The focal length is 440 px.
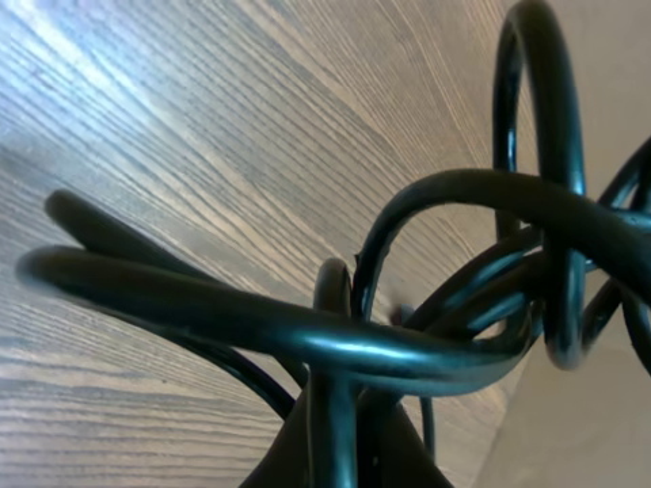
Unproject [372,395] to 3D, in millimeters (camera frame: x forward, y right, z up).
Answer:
(79, 9, -27)

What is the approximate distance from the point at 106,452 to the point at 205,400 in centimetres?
7.4

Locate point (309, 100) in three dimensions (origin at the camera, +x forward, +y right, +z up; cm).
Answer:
(36.8, -1.2, 11.9)

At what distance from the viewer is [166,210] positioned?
0.31 meters

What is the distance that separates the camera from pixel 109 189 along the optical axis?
11.18 inches

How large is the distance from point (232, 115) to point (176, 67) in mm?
49

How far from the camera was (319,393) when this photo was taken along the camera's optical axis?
67 mm

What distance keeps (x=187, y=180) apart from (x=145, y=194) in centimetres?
3.0

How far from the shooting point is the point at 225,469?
1.285 ft

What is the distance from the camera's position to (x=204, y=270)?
1.110ft

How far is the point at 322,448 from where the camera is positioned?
6.4 cm

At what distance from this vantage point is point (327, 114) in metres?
0.38

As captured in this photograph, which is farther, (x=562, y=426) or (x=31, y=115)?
(x=562, y=426)

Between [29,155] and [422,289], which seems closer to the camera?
[29,155]

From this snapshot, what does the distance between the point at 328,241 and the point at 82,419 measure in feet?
0.76

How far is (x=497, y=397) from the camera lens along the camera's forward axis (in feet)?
2.48

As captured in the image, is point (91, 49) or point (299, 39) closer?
point (91, 49)
